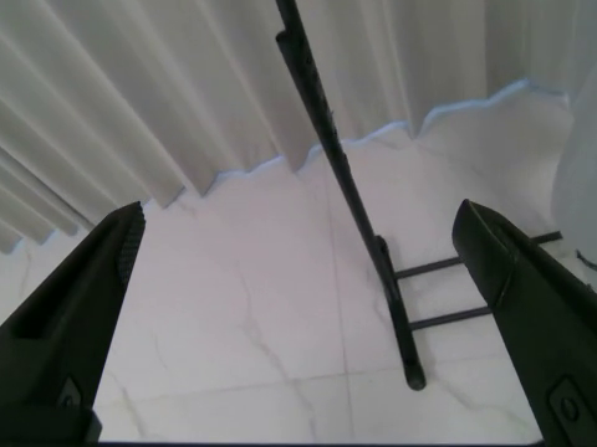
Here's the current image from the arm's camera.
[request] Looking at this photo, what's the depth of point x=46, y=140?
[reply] Approx. 1.29 m.
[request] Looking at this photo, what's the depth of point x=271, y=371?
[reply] Approx. 1.03 m.
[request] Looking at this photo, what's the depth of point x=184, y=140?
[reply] Approx. 1.40 m.
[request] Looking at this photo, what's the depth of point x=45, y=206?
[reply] Approx. 1.52 m.
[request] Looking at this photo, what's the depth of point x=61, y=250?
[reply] Approx. 1.61 m.
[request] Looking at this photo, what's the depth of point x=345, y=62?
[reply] Approx. 1.24 m.
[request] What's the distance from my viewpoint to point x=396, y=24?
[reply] Approx. 1.13 m.
